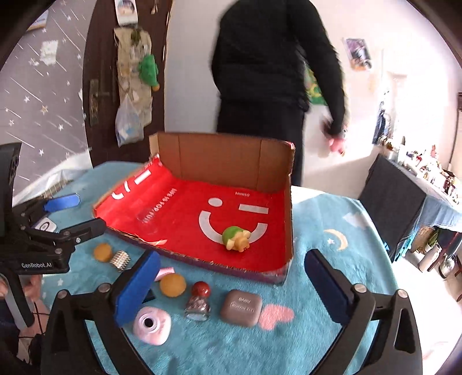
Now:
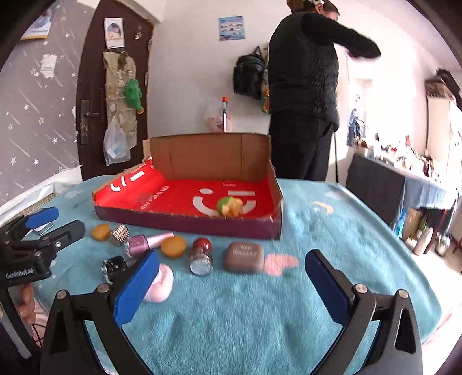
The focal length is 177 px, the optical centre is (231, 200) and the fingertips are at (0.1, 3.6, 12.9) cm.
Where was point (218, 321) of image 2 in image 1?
[207, 369]
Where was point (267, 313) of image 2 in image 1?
[250, 368]
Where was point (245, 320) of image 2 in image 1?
[229, 371]
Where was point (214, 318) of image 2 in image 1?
[204, 365]
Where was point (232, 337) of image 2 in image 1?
out of view
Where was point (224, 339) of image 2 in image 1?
out of view
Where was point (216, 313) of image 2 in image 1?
[206, 361]
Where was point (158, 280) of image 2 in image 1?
[156, 330]
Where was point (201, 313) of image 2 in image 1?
[193, 359]
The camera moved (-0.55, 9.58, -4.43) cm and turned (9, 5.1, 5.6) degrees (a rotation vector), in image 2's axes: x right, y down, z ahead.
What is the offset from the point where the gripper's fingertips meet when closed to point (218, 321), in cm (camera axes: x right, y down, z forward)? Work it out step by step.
Same point in image 1: (207, 369)
Lens distortion: too large to triangulate
Estimated depth ≈ 14.2 cm
Right of the camera ≈ -1.3 cm
Down from the camera ≈ 11.7 cm
From the fingertips = (right, down, depth) - fingertips = (-1.3, 11.7, 14.2) - (0.1, 3.6, 12.9) = (-1.4, 8.1, 1.3) cm
Between the fingers? no
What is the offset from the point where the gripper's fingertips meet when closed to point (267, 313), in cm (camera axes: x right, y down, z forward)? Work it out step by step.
Same point in image 1: (250, 368)
Lens distortion: too large to triangulate
Estimated depth ≈ 14.9 cm
Right of the camera ≈ 3.6 cm
Down from the camera ≈ 11.4 cm
From the fingertips = (right, down, depth) - fingertips = (3.6, 11.4, 14.9) - (0.1, 3.6, 12.9) = (3.5, 7.8, 2.0) cm
Between the fingers? no
